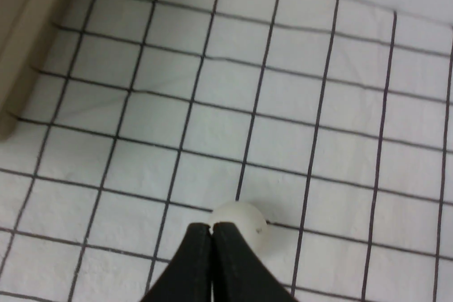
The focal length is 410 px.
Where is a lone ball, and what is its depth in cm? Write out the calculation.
Pixel: (249, 221)
Edges: (215, 209), (266, 235)
Size in pixels = sqrt((266 - 215)**2 + (235 - 209)**2) = 57 px
True size ~ 3.4 cm
Depth = focal length * true size / size in pixels = 410 * 3.4 / 57 = 24.5 cm
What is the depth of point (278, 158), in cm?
24.3
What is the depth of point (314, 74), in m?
0.244
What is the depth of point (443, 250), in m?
0.247
